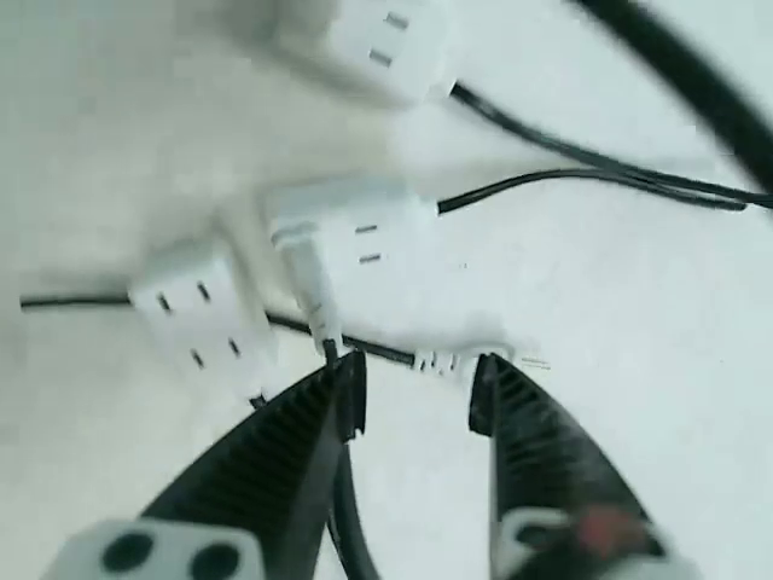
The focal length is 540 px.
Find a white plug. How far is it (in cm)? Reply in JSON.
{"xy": [384, 47], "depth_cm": 16.1}
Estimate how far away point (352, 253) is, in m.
0.191
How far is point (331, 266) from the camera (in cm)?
19.0
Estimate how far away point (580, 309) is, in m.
0.219
